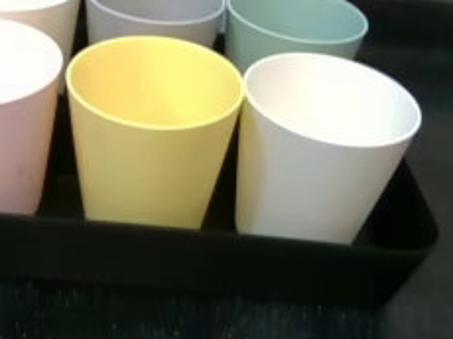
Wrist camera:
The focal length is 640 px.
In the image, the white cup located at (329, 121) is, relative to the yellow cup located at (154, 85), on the right.
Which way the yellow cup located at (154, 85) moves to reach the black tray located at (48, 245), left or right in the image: left.
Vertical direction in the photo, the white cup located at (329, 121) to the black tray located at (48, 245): down.
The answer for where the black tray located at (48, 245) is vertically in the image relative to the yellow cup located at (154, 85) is down.
